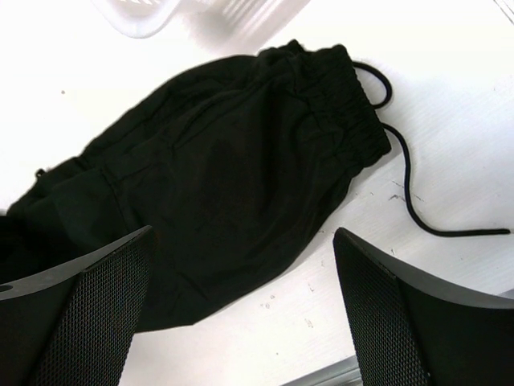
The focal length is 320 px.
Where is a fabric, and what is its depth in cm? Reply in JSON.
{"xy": [239, 156], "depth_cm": 27.5}
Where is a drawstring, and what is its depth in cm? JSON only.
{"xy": [471, 232], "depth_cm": 27.9}
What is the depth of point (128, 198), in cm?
36.2
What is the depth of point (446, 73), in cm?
25.8
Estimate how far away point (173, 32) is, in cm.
33.4
